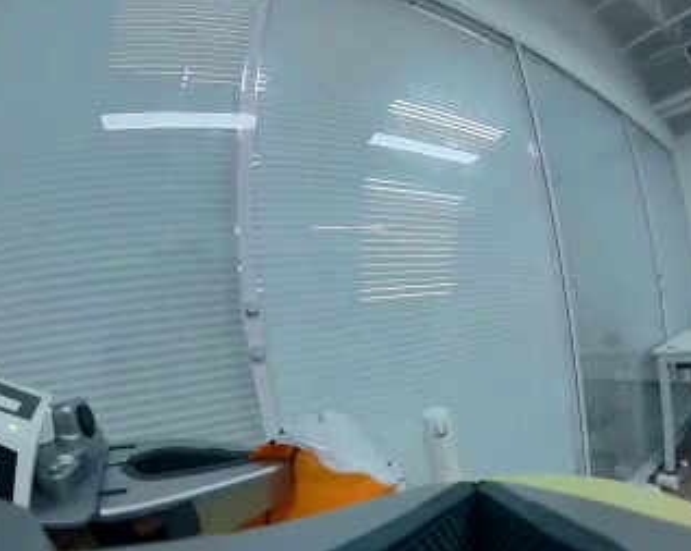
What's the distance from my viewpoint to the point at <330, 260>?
0.83 metres
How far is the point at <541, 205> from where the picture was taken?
1.11 metres
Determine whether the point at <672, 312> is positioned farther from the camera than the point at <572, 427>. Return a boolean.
true
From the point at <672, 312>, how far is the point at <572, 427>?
1.38 metres
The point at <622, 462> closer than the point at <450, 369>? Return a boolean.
false
